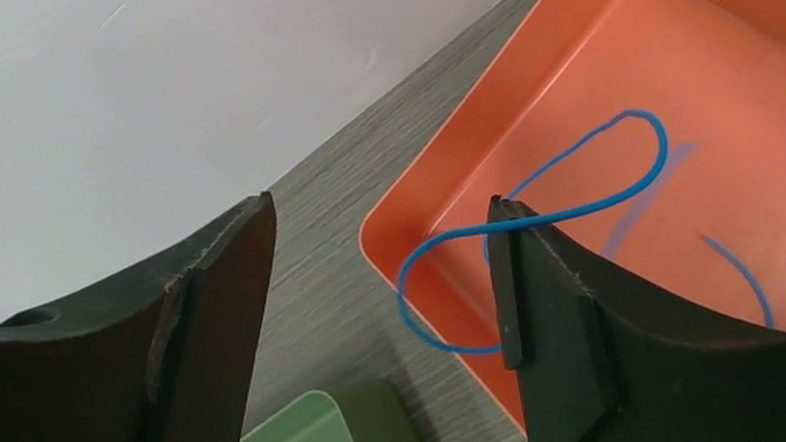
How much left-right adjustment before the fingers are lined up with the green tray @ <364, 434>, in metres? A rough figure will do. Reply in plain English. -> Taken left-right from the claw, the green tray @ <364, 434> is located 0.01 metres to the left.
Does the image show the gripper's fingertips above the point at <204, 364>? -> Yes.
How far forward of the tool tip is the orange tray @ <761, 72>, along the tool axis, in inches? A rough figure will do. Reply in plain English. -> Projected onto the approach axis, the distance from the fingertips to the orange tray @ <761, 72> comes to 5 inches.
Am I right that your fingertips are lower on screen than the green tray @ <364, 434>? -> No.
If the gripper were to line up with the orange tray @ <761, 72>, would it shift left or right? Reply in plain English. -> To grasp the orange tray @ <761, 72>, the jaws have to slide right.
